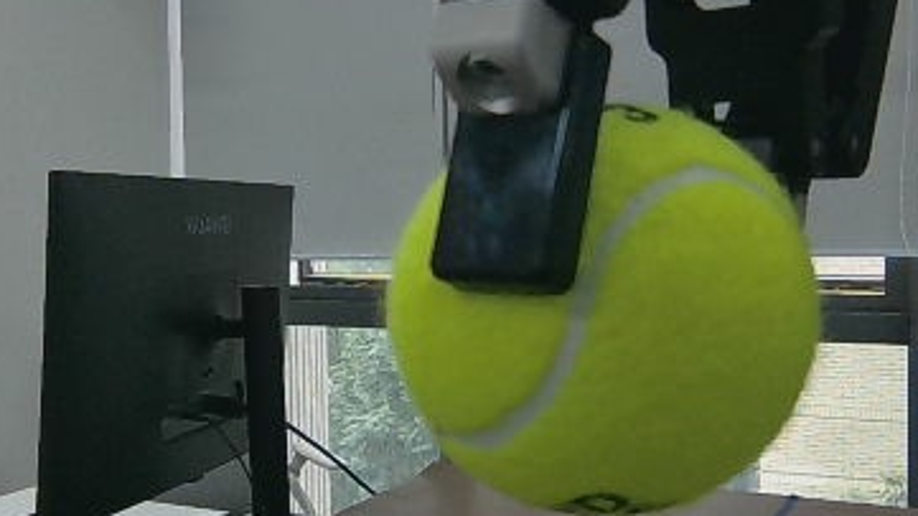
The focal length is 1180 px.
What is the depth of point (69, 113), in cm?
269.7
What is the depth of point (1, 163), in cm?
252.0
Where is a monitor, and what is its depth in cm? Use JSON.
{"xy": [166, 268], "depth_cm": 118.3}
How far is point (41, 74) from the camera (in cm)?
261.6
